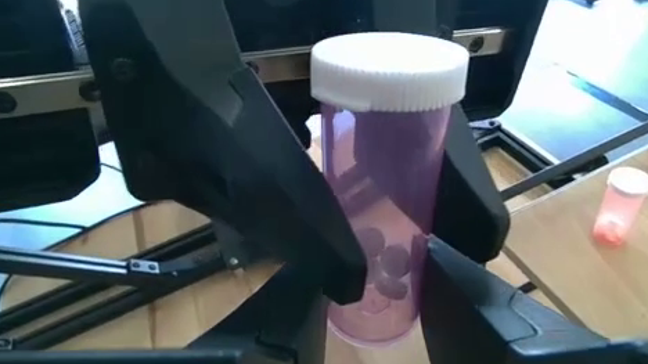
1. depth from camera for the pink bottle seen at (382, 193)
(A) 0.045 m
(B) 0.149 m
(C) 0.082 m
(C)
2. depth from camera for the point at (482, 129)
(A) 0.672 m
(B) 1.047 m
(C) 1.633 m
(A)
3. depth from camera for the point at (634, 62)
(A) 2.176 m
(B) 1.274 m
(A)
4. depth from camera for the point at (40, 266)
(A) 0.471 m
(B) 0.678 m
(A)
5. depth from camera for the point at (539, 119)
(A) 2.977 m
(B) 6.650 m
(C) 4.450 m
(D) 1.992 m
(D)
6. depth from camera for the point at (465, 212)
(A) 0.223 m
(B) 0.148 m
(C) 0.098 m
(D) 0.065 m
(C)
